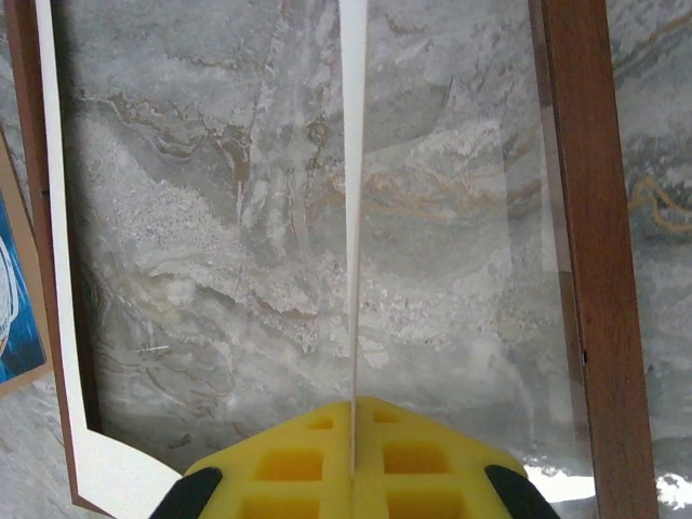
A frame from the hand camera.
Pixel <52, 66> closer than 400 millimeters to the lens? Format: JSON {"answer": true}
What's the z-distance of pixel <423, 468> from the camera? (in mm) Roughly is fine. Format: JSON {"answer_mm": 72}
I want to know how far pixel <67, 209> is from the camera. (in mm) Roughly is fine. Format: JSON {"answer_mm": 274}
Tell me whether pixel <469, 144> is closer to the camera than pixel <133, 158>. Format: JSON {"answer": true}
So which is further, pixel <98, 290> or pixel <533, 44>? Format: JSON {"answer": "pixel <98, 290>"}
